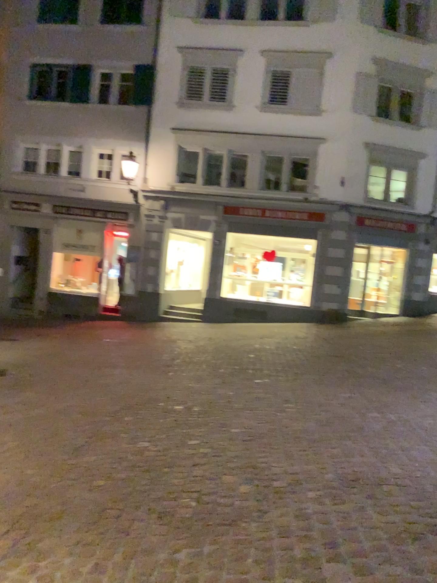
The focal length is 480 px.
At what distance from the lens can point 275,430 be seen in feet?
13.4

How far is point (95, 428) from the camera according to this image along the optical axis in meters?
4.18

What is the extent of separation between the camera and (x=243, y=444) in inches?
148

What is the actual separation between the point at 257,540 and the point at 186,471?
0.98m

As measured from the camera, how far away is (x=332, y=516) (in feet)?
8.35

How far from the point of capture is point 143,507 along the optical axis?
8.87ft

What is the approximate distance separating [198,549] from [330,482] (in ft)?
3.51

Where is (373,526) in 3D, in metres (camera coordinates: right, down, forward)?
(0.79, 1.22, 2.44)

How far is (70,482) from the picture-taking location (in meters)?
3.07

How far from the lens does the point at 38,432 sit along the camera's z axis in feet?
13.4

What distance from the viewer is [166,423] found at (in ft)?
14.1

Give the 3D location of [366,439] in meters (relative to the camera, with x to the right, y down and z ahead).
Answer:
(1.17, 1.22, 3.80)

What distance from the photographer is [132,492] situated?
2914 mm

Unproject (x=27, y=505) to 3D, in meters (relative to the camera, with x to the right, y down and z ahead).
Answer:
(-1.09, 1.26, 2.76)
